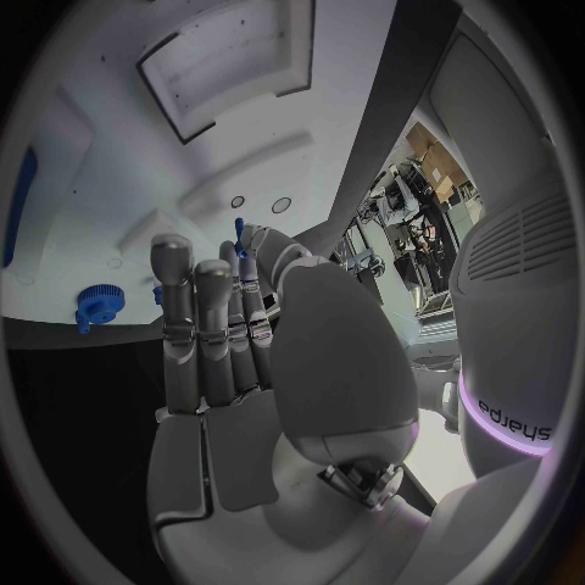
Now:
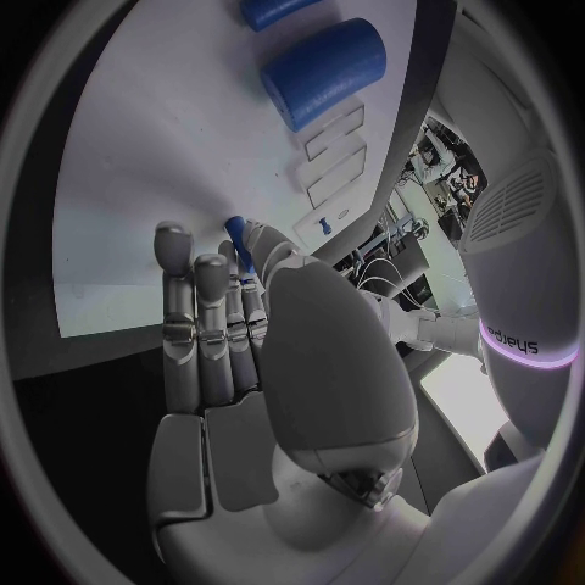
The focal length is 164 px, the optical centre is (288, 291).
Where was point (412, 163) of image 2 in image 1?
[377, 205]
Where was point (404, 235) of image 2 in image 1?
[360, 270]
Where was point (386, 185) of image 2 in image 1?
[354, 192]
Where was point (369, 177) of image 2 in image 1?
[330, 154]
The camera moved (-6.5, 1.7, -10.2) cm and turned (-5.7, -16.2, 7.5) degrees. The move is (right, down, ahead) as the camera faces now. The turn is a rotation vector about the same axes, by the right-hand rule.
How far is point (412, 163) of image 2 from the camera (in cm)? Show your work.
Same point in image 1: (377, 205)
Lens distortion: too large to triangulate
Depth ≈ 175.5 cm
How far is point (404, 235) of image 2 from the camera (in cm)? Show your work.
Same point in image 1: (360, 270)
Lens distortion: too large to triangulate
Depth ≈ 130.2 cm
